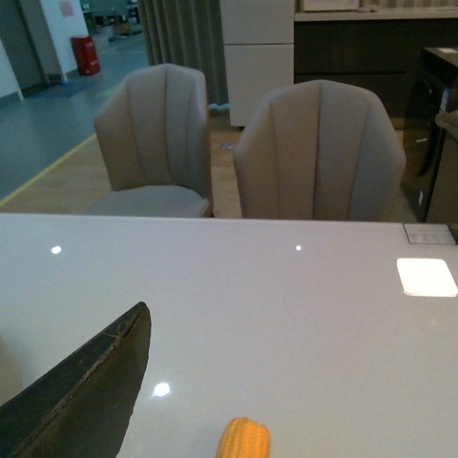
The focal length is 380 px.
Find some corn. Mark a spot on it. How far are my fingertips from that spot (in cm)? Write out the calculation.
Where the fingertips would meet: pixel (304, 318), depth: about 10.0 cm
Corn: pixel (246, 439), depth: about 36.3 cm
Ahead = object depth - fingertip depth = 36.3 - 10.0 = 26.3 cm
Right of the fingertips: about -3.5 cm
Down from the fingertips: about 17.6 cm
Distance = sqrt(ahead^2 + right^2 + down^2) = sqrt(26.3^2 + (-3.5)^2 + 17.6^2) = 31.8 cm
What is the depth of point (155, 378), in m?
0.492
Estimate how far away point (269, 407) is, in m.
0.451
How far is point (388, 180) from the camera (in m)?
0.956
